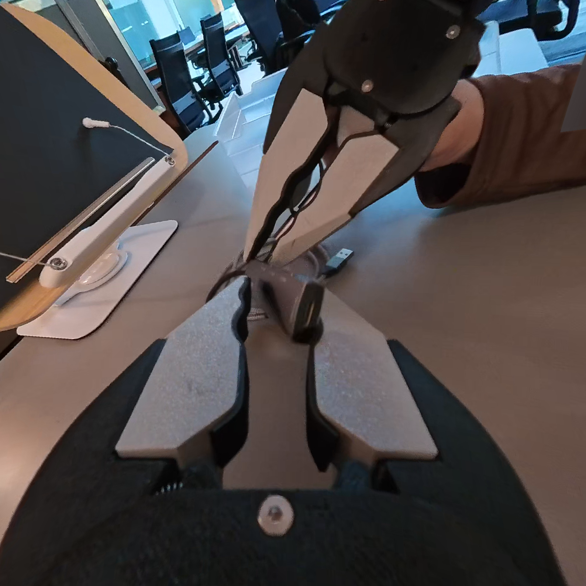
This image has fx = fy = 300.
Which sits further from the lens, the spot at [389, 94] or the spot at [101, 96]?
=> The spot at [101, 96]
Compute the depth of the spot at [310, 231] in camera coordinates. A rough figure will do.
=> Approx. 18 centimetres
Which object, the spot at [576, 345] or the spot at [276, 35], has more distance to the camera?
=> The spot at [276, 35]
